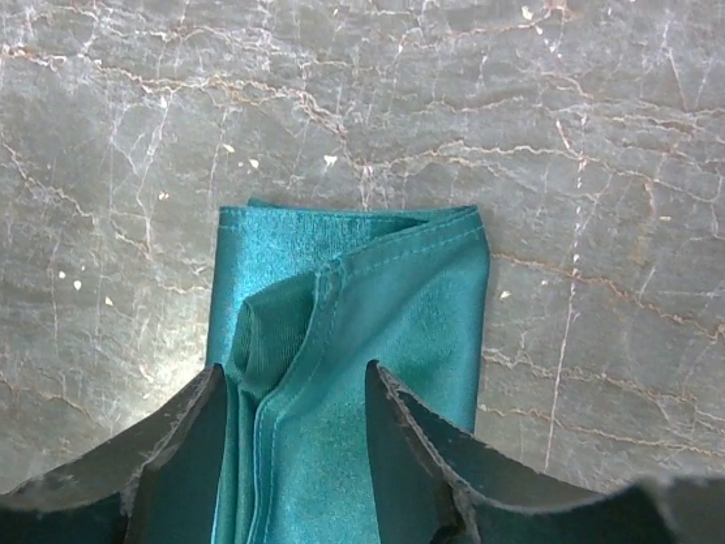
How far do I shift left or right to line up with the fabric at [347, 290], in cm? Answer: 1.6 cm to the right, approximately.
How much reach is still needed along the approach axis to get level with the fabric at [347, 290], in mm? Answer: 32 mm or so.
